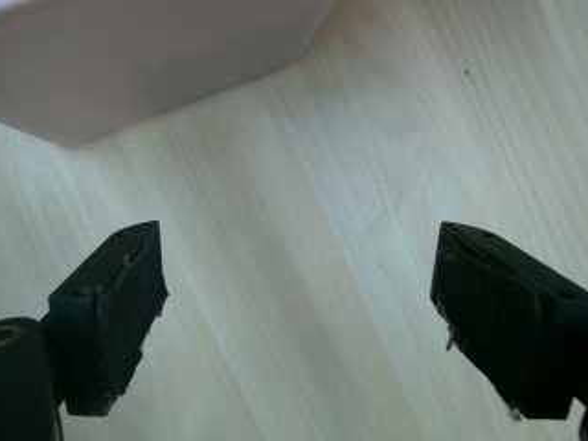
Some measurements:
deeper of the point at (4, 105) and the point at (384, 318) - the point at (384, 318)
deeper of the point at (565, 252) and the point at (107, 175) - the point at (565, 252)
distance the point at (4, 105) to the point at (565, 252) - 286mm
